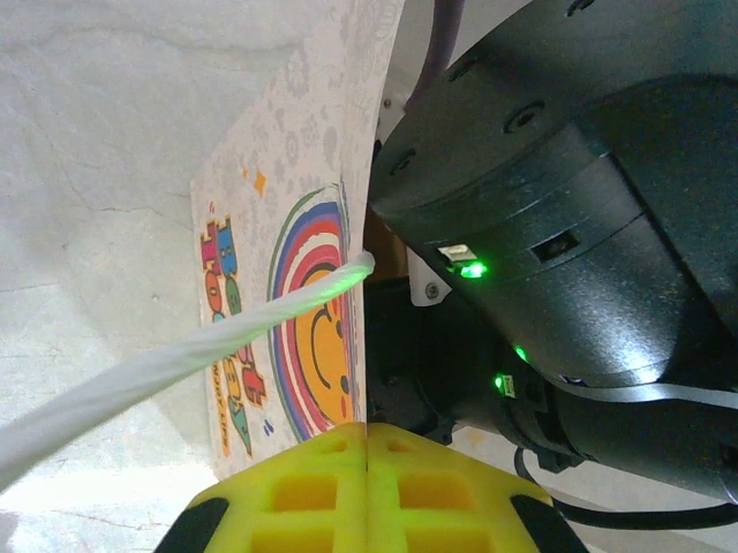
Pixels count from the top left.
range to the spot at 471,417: 15.7 centimeters
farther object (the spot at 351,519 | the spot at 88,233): The spot at 88,233
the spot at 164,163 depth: 30.8 centimeters
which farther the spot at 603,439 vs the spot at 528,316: The spot at 603,439
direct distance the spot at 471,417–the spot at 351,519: 10.7 centimeters
